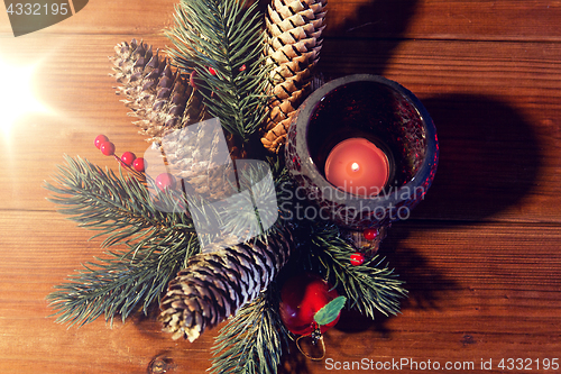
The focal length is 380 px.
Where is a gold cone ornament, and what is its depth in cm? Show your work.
Location: (221, 283)
Edges: (163, 322), (291, 236)
Size in the image = sqrt((291 - 163)^2 + (322 - 236)^2) = 154 px
Physical size ≈ 8.4 cm
Distance = focal length * physical size / size in the image = 380 * 8.4 / 154 = 20.7 cm
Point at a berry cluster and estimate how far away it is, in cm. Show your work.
Location: (132, 162)
Edges: (94, 140), (173, 187)
Size in the image = sqrt((173 - 94)^2 + (187 - 140)^2) = 92 px
Physical size ≈ 6.8 cm
Distance = focal length * physical size / size in the image = 380 * 6.8 / 92 = 28.1 cm
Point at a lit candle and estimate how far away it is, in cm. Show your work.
Location: (358, 167)
Edges: (328, 156), (387, 178)
Size in the image = sqrt((387 - 328)^2 + (178 - 156)^2) = 63 px
Physical size ≈ 4.1 cm
Distance = focal length * physical size / size in the image = 380 * 4.1 / 63 = 24.7 cm
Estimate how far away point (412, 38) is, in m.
0.307
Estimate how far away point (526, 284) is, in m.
0.297
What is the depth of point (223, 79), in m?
0.221
